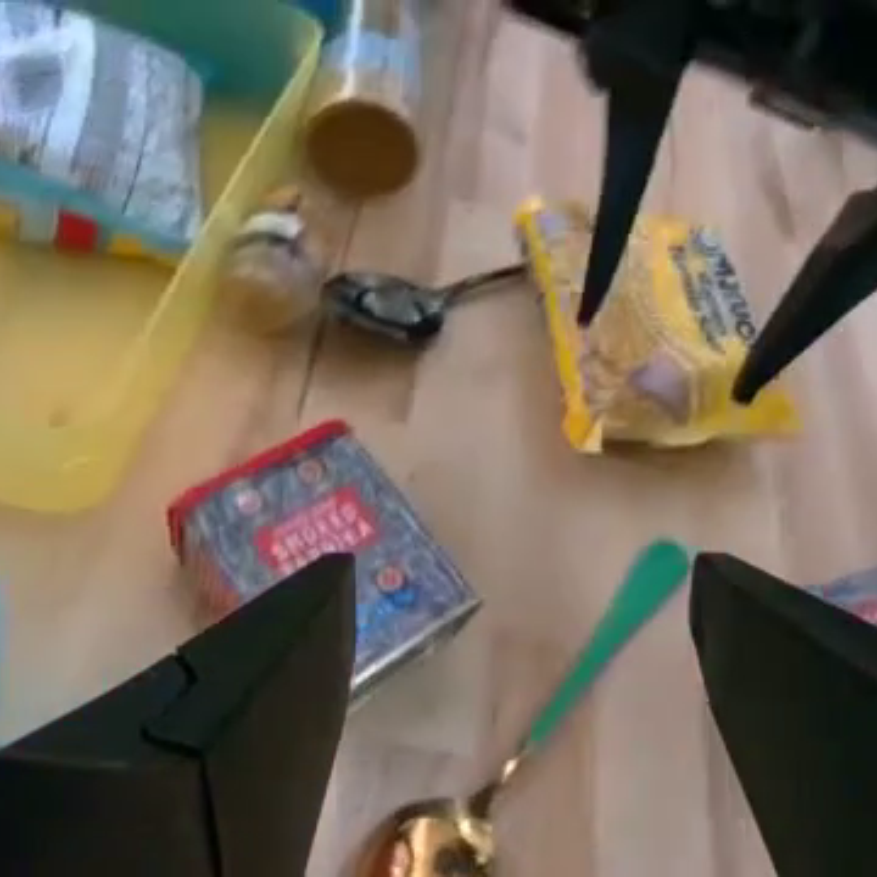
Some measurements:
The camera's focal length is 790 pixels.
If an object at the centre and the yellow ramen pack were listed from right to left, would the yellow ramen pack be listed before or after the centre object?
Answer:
before
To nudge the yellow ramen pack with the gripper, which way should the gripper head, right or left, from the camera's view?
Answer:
right
